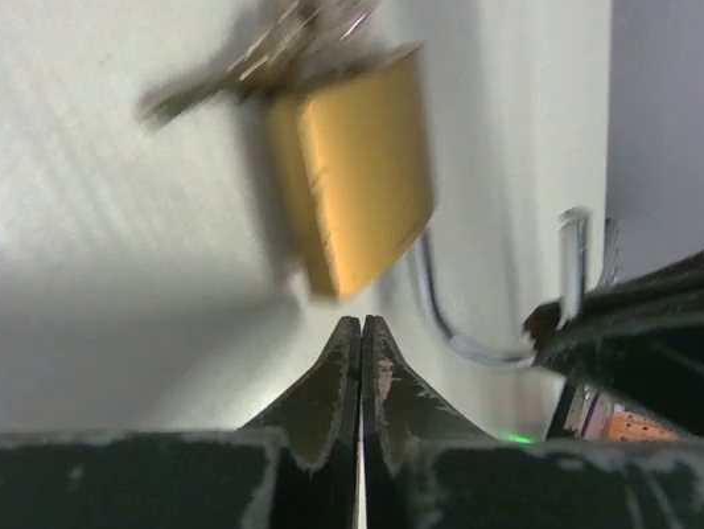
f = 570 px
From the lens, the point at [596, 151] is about 50 cm away.
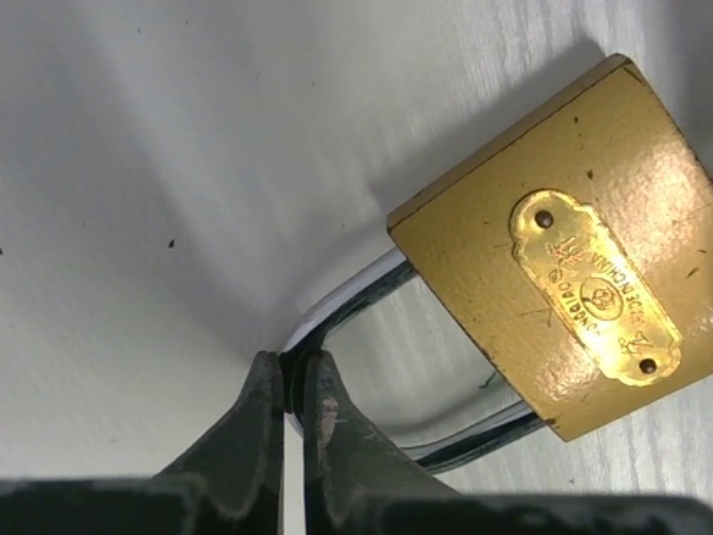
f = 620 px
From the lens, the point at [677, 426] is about 15 cm away.
